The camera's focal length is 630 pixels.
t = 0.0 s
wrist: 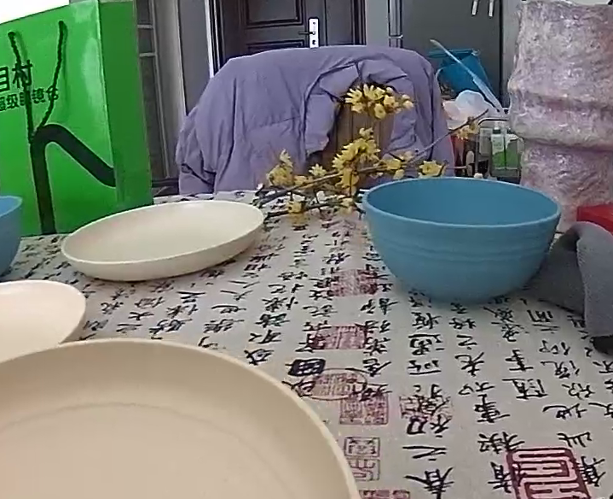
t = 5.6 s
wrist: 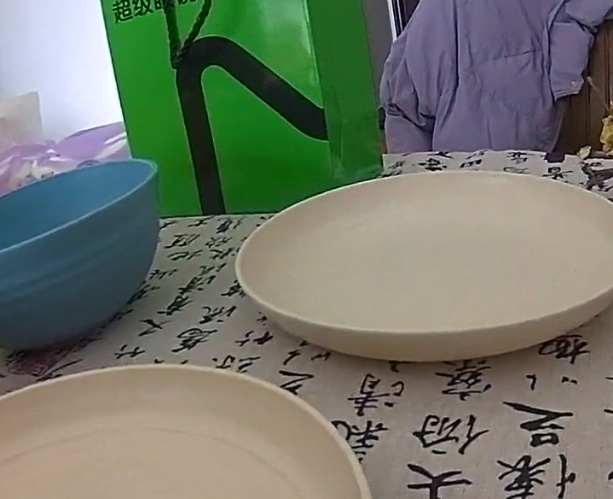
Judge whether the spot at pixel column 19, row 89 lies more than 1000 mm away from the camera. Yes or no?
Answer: yes
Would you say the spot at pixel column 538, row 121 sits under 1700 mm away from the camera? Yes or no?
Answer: yes
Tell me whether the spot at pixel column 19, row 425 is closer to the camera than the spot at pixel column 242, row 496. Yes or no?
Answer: no
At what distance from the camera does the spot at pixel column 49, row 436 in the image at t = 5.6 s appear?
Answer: The camera is 207 mm from the spot at pixel column 49, row 436 in the image at t = 5.6 s.
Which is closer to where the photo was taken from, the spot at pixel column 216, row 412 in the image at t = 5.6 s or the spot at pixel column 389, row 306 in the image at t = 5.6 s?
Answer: The nearer one is the spot at pixel column 216, row 412 in the image at t = 5.6 s.
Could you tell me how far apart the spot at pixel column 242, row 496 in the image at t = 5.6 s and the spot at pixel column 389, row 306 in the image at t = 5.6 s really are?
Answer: Approximately 147 mm.
